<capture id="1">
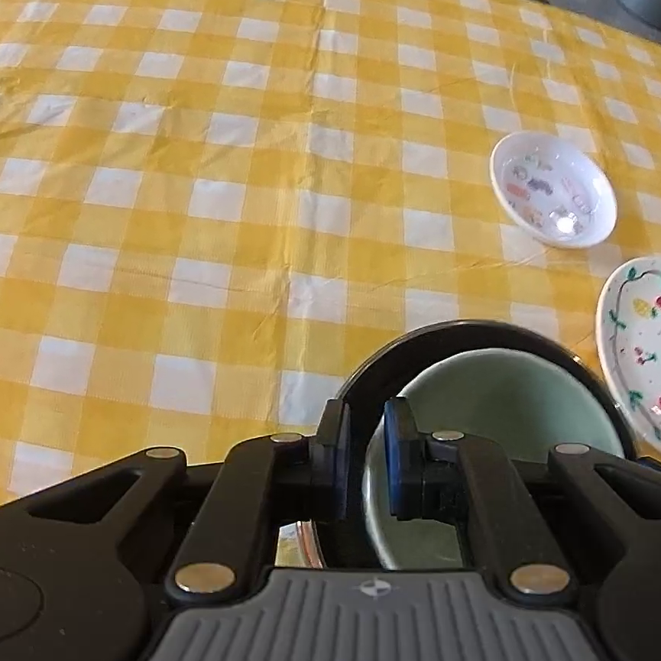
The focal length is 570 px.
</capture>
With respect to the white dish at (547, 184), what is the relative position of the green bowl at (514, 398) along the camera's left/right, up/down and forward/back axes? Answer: 2.7 inches to the left, 4.0 inches down, 7.3 inches back
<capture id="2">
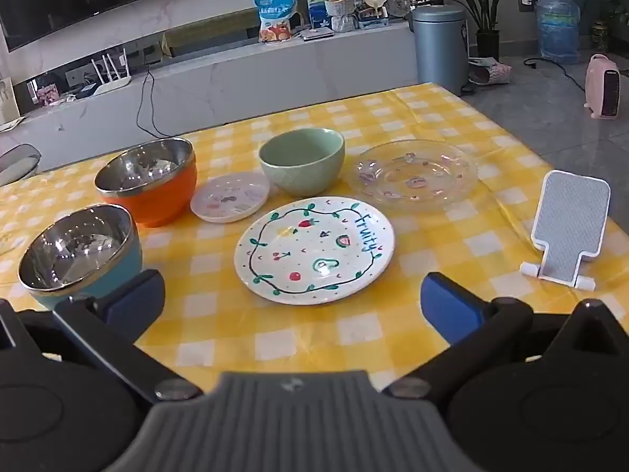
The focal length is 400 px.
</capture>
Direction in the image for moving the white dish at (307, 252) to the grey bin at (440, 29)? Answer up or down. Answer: up
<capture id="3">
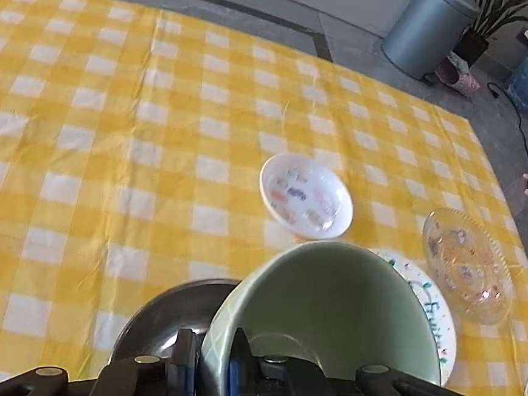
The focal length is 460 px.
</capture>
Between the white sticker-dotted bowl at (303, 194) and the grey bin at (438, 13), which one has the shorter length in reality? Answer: the white sticker-dotted bowl
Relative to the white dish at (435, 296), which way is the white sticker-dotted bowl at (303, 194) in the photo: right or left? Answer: left
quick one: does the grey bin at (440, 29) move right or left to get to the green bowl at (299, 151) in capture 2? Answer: left
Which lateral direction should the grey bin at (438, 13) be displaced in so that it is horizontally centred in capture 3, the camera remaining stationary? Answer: left
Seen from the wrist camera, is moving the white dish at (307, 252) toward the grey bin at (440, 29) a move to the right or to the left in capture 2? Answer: right
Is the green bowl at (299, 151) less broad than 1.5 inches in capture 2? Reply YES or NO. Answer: NO
